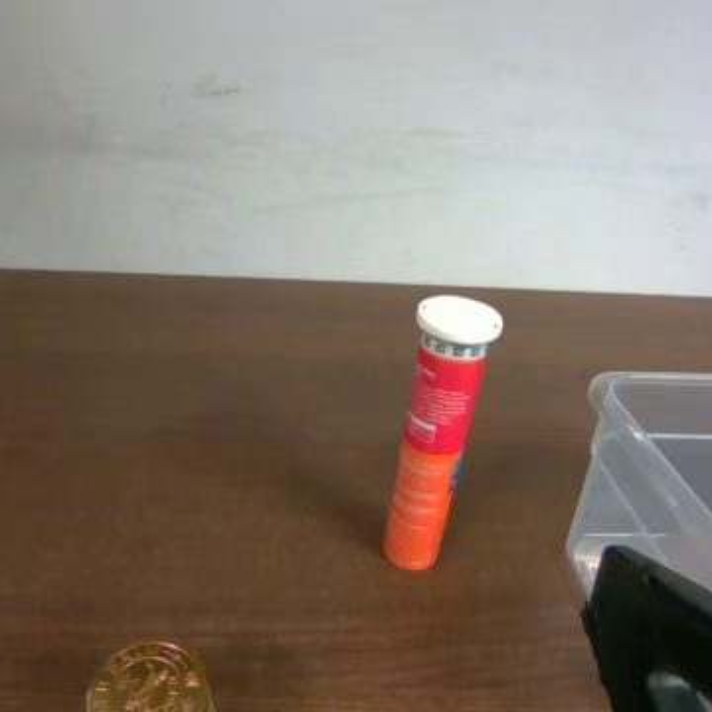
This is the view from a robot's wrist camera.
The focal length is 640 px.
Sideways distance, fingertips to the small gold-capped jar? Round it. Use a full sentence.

Centering the tool tip on the small gold-capped jar calls for a sideways translation of 0.04 m to the left.

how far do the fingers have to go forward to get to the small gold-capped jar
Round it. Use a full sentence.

Looking down the gripper's axis, the fingertips are behind the small gold-capped jar by 0.07 m.

